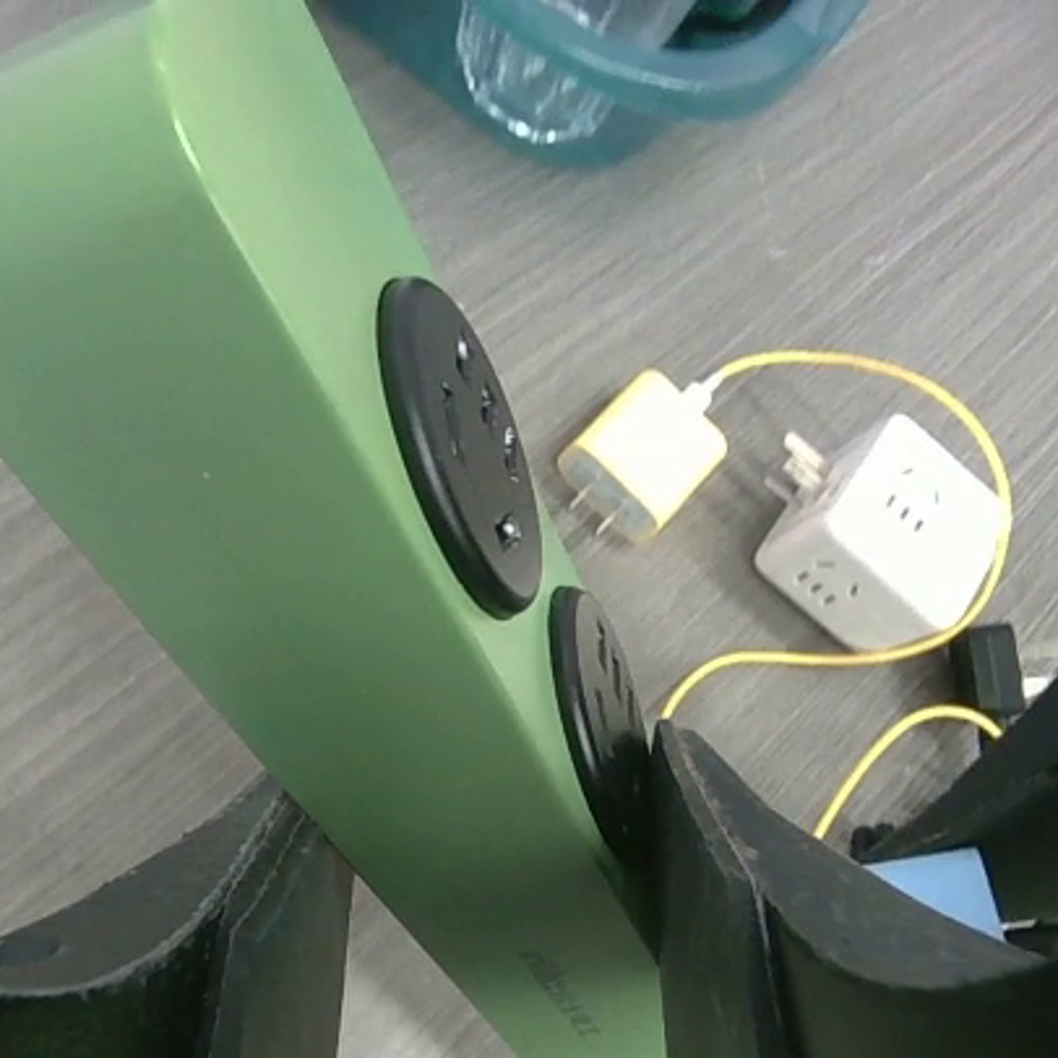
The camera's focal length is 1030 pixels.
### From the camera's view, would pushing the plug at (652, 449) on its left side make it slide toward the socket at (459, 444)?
no

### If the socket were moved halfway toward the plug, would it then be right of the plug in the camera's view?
no

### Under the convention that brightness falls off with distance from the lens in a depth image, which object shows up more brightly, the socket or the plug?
the socket

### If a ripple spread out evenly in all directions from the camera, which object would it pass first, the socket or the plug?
the socket

